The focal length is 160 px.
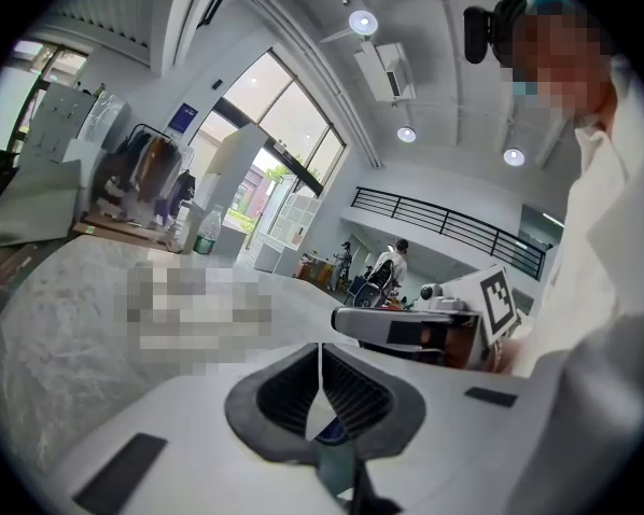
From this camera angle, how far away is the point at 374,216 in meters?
4.890

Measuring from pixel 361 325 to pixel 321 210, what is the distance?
3.352 m

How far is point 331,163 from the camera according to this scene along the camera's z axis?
474.9 centimetres

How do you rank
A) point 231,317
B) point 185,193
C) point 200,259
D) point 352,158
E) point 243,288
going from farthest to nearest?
point 352,158 → point 185,193 → point 243,288 → point 200,259 → point 231,317

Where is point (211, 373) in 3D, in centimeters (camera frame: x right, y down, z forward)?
(-17.2, 18.2, 19.0)

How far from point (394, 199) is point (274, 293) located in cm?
532.9

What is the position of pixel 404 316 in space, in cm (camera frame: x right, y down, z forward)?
(7.2, 5.1, 12.8)

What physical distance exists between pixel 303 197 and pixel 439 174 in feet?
14.636

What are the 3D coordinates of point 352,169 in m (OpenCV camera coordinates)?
(1.045, -2.971, 5.068)

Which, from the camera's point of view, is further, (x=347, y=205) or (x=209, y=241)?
(x=347, y=205)

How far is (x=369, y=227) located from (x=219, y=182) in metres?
4.487

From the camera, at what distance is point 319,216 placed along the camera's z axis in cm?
333.6

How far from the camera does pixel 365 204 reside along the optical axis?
5384mm

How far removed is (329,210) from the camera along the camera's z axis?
499.5 cm

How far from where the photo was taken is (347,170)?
4.913 meters

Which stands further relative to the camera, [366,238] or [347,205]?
[366,238]

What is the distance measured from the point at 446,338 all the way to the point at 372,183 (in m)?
6.173

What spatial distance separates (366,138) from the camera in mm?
4331

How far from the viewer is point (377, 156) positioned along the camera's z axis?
496.0 cm

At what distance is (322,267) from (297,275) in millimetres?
1595

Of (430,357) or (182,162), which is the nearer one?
(430,357)

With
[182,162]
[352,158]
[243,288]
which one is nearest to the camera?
[243,288]

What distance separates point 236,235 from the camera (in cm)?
180.9
